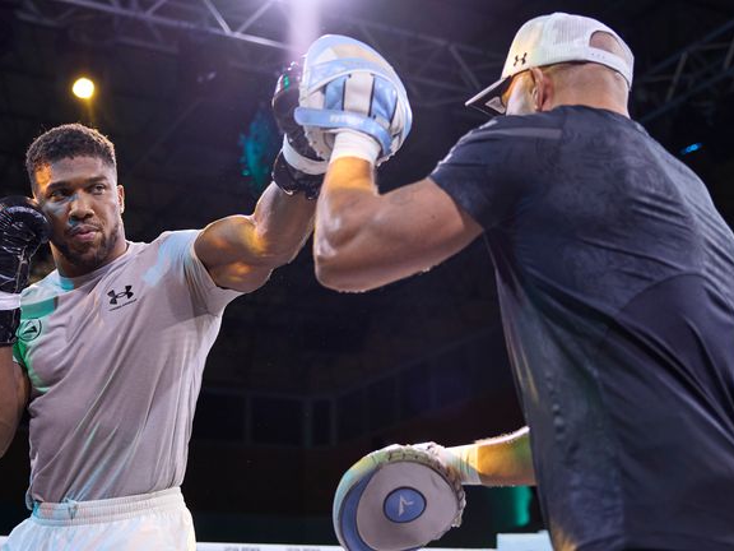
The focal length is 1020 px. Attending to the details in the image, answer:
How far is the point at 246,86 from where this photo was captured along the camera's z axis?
941cm

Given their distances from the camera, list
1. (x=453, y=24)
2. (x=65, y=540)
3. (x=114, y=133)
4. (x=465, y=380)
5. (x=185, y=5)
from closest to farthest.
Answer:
(x=65, y=540), (x=185, y=5), (x=453, y=24), (x=114, y=133), (x=465, y=380)

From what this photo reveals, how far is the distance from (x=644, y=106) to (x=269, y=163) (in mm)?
3708

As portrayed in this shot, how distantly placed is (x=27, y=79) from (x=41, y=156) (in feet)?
32.3

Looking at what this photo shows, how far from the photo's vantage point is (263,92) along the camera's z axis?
9594mm

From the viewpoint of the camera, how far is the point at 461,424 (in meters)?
16.2

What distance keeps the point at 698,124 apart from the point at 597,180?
8.39 meters

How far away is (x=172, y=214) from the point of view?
49.3ft

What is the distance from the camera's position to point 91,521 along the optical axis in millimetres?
2316

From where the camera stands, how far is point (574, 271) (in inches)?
61.4

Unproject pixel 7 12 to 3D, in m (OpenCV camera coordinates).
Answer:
(-2.81, -2.05, 7.94)

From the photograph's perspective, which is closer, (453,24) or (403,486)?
(403,486)

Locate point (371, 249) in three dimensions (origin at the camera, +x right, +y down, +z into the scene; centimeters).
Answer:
(1, -4, 157)

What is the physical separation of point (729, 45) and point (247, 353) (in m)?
12.2

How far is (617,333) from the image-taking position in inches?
59.7

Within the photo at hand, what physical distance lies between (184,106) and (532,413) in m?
9.47

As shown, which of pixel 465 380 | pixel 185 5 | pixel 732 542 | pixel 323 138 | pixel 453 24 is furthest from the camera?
pixel 465 380

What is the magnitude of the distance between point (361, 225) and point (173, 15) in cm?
883

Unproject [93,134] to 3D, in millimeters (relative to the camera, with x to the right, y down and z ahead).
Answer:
(-751, -387, 2797)

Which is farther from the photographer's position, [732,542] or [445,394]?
[445,394]

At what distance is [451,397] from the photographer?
17339 mm

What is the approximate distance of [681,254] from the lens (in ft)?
5.18

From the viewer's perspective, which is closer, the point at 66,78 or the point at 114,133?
the point at 66,78
